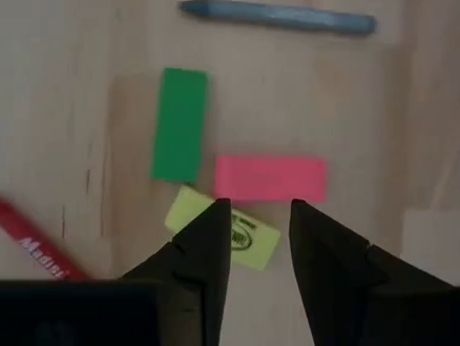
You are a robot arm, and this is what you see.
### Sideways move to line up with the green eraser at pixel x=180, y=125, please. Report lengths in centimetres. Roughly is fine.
left 3 centimetres

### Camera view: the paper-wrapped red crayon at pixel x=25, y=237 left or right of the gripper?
left

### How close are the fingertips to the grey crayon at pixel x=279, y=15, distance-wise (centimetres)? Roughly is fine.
9 centimetres

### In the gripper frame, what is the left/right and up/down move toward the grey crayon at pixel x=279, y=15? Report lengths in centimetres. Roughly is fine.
right 1 centimetre and up 6 centimetres

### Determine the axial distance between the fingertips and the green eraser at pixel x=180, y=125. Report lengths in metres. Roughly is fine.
0.05 metres

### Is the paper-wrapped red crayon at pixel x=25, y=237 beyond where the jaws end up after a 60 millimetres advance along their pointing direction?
no

